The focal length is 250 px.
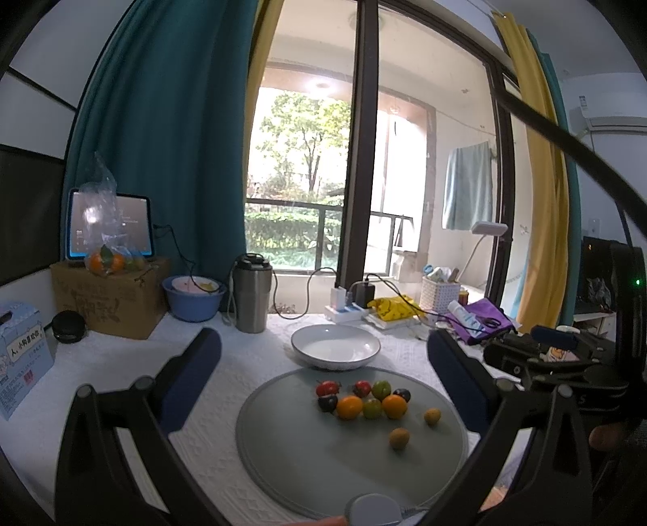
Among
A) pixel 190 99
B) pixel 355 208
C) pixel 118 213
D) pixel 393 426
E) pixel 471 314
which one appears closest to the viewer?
pixel 393 426

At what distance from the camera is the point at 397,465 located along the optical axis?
20.2 centimetres

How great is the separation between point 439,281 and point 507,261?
683 mm

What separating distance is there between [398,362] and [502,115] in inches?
52.78

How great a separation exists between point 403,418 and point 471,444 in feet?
0.37

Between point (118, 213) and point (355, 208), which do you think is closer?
point (118, 213)

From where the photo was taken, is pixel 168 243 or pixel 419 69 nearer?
pixel 168 243

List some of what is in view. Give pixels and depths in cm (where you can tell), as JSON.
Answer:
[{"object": "round grey mat", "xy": [306, 465], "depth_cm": 20.4}, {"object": "blue carton", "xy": [19, 359]}, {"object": "empty white bowl", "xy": [336, 346], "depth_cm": 50.0}]

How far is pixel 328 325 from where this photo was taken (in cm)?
55.7

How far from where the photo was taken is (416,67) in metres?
0.82

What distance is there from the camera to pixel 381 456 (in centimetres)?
21.9

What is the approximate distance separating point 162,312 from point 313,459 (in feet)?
1.59

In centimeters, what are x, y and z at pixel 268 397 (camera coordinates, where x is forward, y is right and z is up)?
(32.0, -7.8, -20.2)

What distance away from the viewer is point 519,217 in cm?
139.5

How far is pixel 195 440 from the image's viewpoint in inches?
8.12

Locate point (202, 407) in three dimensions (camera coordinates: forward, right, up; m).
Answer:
(0.268, -0.163, -0.202)

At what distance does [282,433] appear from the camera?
0.25m

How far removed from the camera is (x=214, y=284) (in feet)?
1.92
